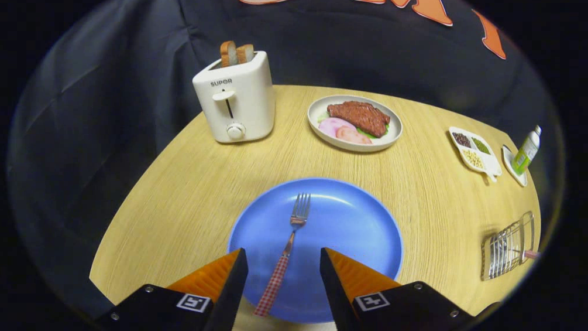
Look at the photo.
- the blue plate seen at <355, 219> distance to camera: 23 centimeters
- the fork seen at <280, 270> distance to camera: 16 centimeters
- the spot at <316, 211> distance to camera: 25 centimeters
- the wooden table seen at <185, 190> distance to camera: 29 centimeters
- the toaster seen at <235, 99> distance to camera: 29 centimeters
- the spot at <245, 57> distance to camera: 29 centimeters
